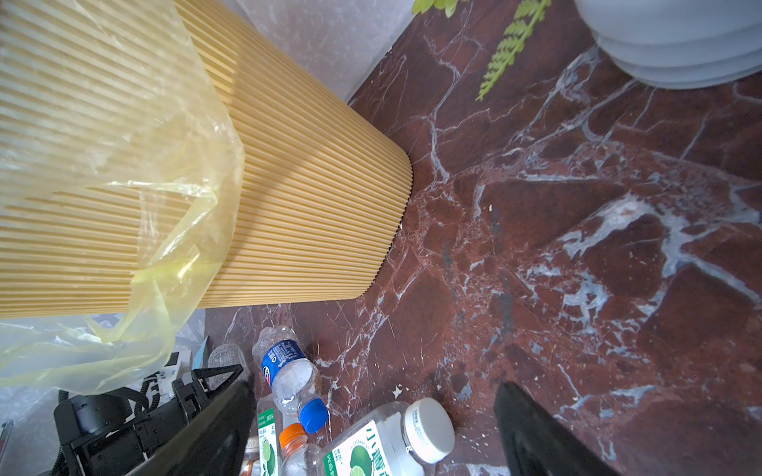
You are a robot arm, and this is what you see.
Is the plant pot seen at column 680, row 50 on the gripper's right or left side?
right
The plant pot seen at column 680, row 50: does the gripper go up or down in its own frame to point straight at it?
up
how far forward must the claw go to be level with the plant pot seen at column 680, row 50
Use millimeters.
roughly 87 mm
